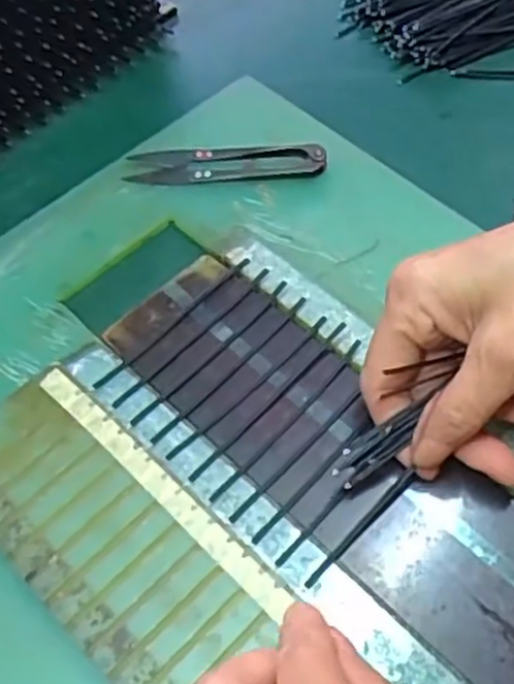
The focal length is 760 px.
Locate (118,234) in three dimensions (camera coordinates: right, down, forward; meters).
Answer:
(-0.066, -0.052, 0.377)

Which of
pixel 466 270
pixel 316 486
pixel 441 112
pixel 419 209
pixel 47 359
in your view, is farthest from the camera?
pixel 441 112

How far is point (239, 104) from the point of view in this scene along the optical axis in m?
0.416

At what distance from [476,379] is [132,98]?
265 millimetres

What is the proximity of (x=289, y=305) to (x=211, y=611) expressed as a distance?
0.138 metres

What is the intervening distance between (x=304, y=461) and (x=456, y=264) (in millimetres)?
101

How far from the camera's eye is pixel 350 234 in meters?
0.368

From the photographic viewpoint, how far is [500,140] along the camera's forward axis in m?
0.404

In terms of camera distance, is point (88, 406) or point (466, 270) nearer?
point (466, 270)

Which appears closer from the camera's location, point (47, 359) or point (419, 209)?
point (47, 359)

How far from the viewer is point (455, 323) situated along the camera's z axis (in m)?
0.272

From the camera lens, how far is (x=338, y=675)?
208 millimetres

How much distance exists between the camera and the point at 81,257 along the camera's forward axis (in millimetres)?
370

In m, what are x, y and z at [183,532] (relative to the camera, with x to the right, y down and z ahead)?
(-0.027, 0.072, 0.291)

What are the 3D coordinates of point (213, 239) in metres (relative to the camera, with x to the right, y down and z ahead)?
(-0.021, -0.049, 0.373)

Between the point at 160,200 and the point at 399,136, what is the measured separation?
132 millimetres

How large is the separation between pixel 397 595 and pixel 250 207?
198 mm

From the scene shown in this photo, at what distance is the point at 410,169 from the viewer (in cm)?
39.2

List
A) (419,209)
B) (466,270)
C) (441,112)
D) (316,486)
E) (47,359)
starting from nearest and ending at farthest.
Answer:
1. (466,270)
2. (316,486)
3. (47,359)
4. (419,209)
5. (441,112)

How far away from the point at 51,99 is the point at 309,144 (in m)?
0.142

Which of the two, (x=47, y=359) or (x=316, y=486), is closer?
(x=316, y=486)

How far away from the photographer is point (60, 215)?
1.262 ft

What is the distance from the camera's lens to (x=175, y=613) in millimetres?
277
